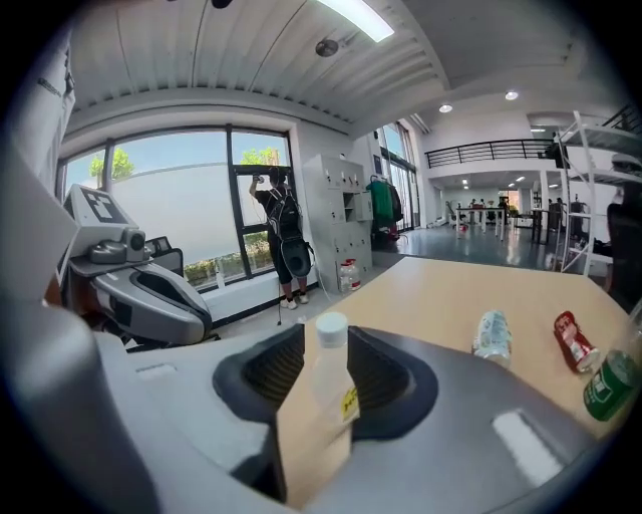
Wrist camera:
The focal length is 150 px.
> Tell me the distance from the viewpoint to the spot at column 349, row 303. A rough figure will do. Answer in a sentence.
The camera is 0.5 meters from the spot at column 349, row 303.
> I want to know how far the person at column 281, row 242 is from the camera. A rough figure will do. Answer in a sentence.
It's 1.6 meters away.
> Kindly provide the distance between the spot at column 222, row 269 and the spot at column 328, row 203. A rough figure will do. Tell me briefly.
Close to 1.7 meters.
